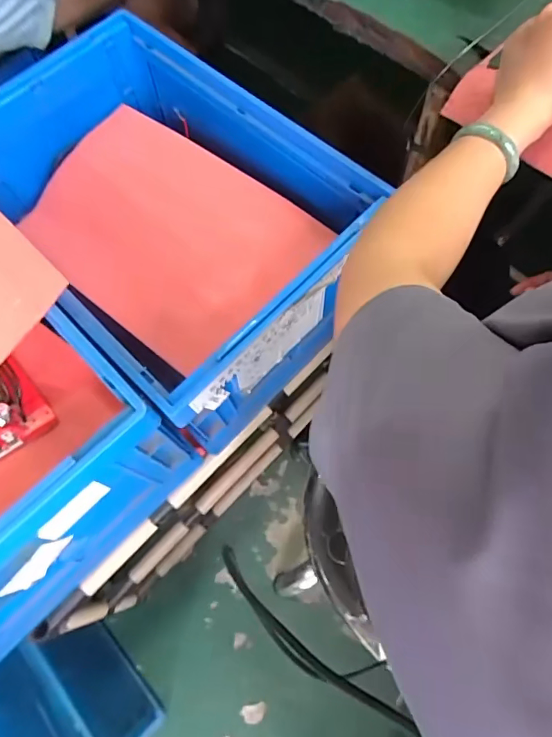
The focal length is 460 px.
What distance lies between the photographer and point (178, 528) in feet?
2.731

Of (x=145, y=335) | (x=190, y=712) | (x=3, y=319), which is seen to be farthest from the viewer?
(x=190, y=712)

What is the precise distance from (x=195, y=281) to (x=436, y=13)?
409mm

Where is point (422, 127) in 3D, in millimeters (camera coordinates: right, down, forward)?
(211, -349, 639)

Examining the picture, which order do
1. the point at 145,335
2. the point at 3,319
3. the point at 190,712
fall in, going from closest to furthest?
1. the point at 3,319
2. the point at 145,335
3. the point at 190,712

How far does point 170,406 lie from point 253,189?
34.8 cm

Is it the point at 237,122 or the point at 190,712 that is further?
the point at 190,712

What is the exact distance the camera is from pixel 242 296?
612 millimetres

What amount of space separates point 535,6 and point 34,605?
2.788ft

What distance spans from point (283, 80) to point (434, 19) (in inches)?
35.09

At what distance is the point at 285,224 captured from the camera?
624 mm

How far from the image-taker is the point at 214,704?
3.030 ft

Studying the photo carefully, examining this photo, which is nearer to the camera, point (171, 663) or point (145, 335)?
point (145, 335)

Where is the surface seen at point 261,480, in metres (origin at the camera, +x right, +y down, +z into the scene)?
(-0.033, 0.243, 1.050)

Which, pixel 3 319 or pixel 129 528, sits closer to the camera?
pixel 3 319

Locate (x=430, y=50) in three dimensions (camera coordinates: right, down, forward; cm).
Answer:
(15.7, -32.5, 44.5)

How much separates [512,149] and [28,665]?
2.860 feet

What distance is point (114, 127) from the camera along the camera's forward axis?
2.285 ft

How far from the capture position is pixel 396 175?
3.672ft

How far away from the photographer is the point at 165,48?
636mm

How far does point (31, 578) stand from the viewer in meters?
0.516

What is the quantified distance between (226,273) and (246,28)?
0.958 m

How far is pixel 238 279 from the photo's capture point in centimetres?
61.5
